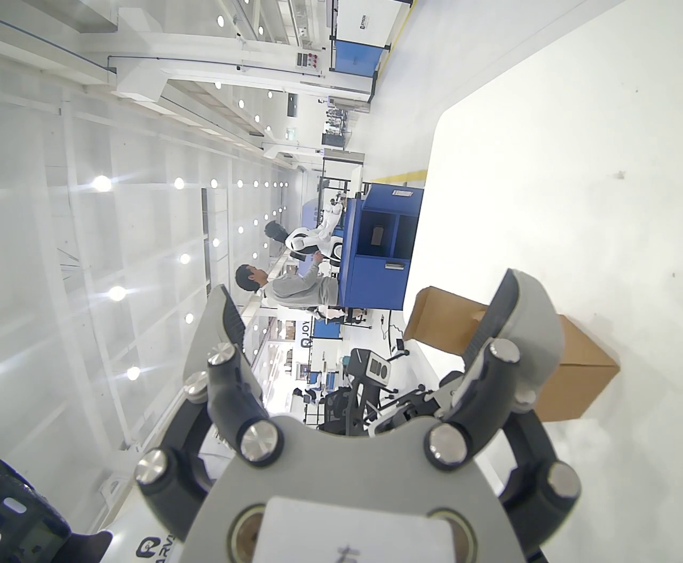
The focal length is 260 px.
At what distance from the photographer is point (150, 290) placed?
158.43 inches

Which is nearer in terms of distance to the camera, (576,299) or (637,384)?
(637,384)

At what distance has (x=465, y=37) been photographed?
218.7 cm

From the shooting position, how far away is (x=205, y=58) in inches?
148.68

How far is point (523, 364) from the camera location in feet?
0.264

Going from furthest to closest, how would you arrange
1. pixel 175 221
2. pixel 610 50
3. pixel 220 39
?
pixel 175 221 → pixel 220 39 → pixel 610 50

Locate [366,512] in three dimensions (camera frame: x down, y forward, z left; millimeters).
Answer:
(46, 45, -2)

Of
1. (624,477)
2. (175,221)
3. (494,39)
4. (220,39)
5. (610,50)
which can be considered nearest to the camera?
(624,477)

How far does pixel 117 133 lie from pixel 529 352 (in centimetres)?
528.7

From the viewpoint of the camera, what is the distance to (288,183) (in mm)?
6851

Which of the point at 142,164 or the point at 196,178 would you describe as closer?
the point at 142,164

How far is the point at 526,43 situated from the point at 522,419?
83.86 inches

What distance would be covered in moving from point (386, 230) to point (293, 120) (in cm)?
608.6

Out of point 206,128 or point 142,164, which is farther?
point 206,128

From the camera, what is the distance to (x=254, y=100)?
6056mm

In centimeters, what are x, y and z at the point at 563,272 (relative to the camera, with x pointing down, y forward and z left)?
(0.7, 29.9, -24.2)

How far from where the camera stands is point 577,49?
295 millimetres

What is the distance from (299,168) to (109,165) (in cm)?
417.6

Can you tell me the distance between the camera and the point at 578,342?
249mm

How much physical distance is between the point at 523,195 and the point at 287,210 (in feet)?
22.638

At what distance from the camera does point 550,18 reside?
125.6 centimetres

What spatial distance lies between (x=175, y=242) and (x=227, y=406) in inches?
221.90

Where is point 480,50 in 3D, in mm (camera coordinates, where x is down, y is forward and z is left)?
(-1664, 1916, -941)
